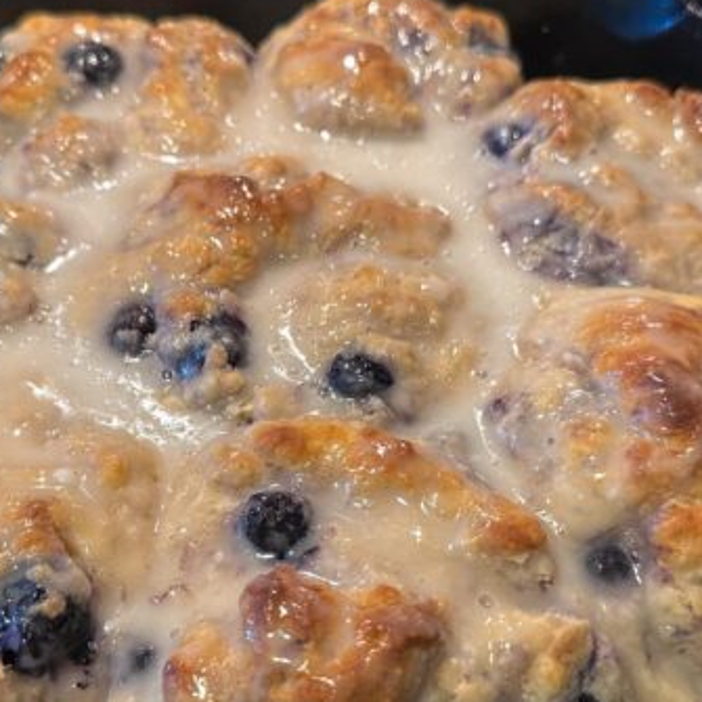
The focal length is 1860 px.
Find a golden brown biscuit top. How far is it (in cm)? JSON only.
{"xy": [388, 61], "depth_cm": 47.6}
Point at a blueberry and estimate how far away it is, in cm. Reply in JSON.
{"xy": [38, 627], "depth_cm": 37.5}
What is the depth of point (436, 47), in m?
0.484
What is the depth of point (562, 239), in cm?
44.2
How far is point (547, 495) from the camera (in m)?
0.397
